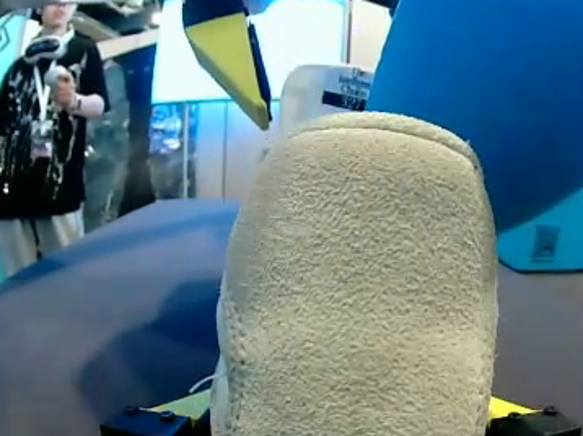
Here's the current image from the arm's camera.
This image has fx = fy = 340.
[request] I want to know how far pixel (407,383) is from the camera. A rough figure will do. Don't use digits.
[reply] Fifty-seven millimetres
[request] Give me the direct distance from pixel (72,264) to pixel (455,389). A rough figure will do. Don't use digits.
[reply] Four hundred fifty millimetres
[request] How far does pixel (323,345) lie from the point of view of this shot? A rough figure will do. Don't use digits.
[reply] Sixty-two millimetres
[request] what is distance between pixel (440,388) and pixel (285,10)
A rough figure will do. Don't use digits.
[reply] One thousand nine hundred ninety-six millimetres
[request] Camera-to-pixel (106,280) range? A rough figure will do. Don't use digits.
[reply] Three hundred twenty-five millimetres
